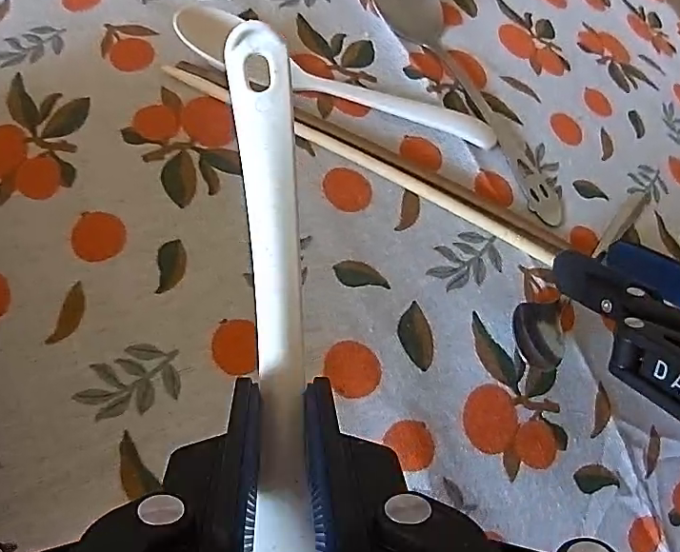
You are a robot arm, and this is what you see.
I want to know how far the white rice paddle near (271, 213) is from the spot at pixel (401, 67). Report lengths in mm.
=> I get 199 millimeters.
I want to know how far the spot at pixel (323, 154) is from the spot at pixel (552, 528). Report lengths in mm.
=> I get 180 millimeters.
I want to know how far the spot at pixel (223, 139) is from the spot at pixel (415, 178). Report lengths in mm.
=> I get 83 millimeters.
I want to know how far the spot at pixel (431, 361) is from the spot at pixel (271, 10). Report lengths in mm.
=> I get 186 millimeters.
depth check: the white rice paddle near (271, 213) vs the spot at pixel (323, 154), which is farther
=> The spot at pixel (323, 154), by depth.
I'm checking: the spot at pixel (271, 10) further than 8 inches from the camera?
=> yes
